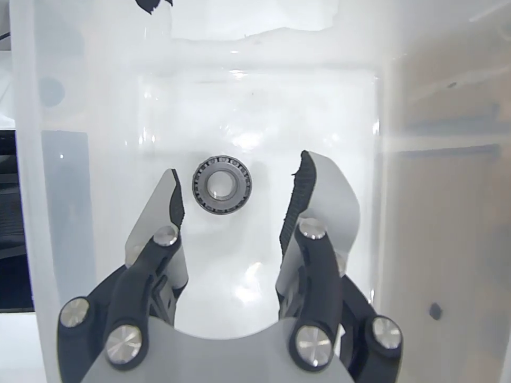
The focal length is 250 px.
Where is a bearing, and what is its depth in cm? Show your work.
Pixel: (221, 185)
Endpoints: (191, 185), (251, 185)
Apparent size = 251 - 191 = 60 px
Physical size: about 3.8 cm
Distance = focal length * physical size / apparent size = 250 * 3.8 / 60 = 15.8 cm
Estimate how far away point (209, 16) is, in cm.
11.4
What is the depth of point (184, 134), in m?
0.173
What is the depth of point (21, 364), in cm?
41.9
